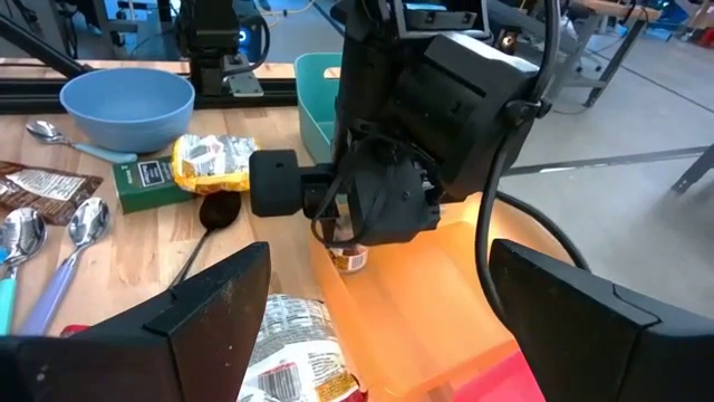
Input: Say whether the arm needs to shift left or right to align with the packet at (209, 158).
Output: left
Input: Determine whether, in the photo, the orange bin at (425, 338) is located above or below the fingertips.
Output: below
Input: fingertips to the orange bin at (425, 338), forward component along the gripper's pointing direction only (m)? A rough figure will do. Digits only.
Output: 0.19
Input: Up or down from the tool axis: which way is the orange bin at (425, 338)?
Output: down
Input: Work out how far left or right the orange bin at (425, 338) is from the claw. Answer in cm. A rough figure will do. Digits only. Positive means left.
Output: -6
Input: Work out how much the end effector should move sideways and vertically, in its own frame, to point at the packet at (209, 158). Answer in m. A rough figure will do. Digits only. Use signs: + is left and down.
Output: 0.18, 0.05
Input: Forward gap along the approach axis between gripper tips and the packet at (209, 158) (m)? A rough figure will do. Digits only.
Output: 0.32
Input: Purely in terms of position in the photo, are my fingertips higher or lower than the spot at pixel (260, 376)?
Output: higher
